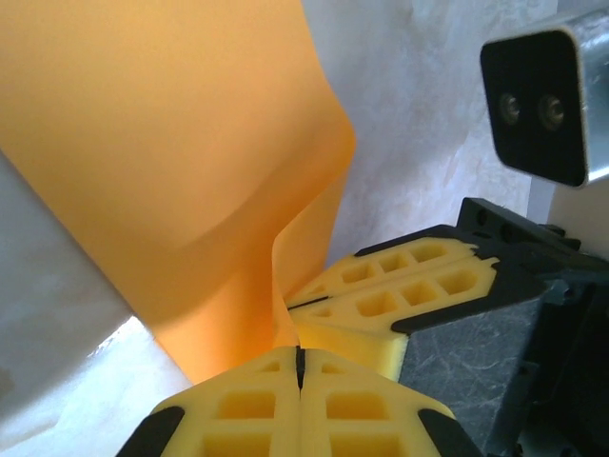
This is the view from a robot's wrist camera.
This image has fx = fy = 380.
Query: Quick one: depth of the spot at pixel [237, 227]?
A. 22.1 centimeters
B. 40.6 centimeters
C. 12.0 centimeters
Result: C
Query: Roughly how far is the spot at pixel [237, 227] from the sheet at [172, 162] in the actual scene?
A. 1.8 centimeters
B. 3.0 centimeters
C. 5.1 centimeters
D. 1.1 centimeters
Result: B
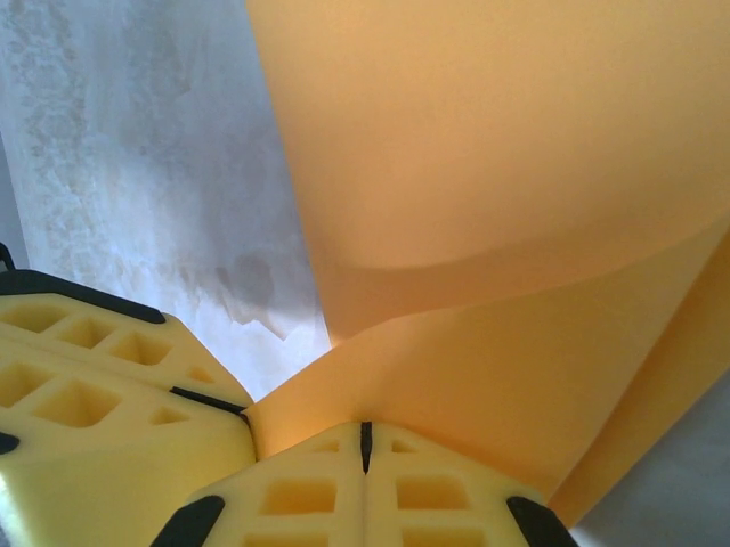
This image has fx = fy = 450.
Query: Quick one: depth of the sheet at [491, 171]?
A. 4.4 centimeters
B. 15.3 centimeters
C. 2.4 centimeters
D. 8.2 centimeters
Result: D
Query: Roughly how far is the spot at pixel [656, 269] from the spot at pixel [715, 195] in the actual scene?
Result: 1.2 centimeters
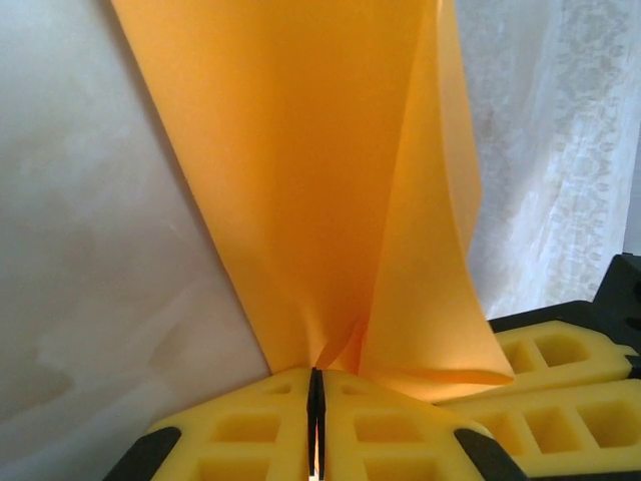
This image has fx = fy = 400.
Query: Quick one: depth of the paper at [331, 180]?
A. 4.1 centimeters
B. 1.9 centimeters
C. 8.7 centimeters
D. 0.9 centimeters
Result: C
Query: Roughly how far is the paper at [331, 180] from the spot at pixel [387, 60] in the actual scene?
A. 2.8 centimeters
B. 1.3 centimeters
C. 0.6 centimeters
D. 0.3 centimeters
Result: A
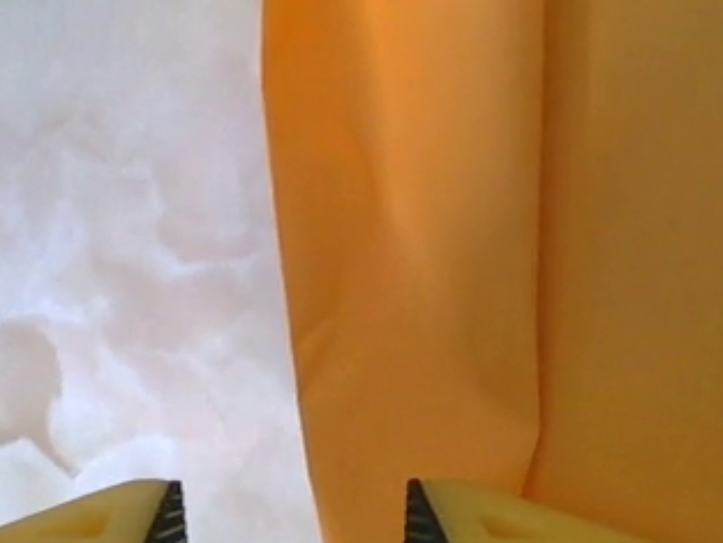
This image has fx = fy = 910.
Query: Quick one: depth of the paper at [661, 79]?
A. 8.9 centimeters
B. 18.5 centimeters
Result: A
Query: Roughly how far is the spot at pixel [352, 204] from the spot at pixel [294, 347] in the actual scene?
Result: 2.3 centimeters
